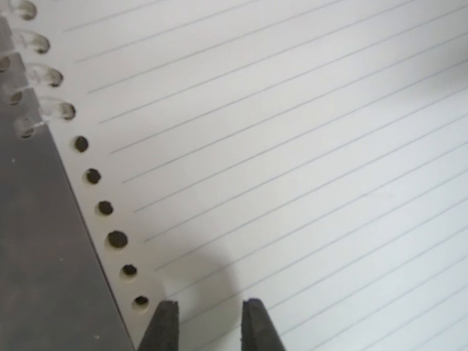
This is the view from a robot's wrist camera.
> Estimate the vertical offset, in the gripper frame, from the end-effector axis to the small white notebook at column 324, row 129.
up 0.039 m
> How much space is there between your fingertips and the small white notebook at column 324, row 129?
about 0.066 m
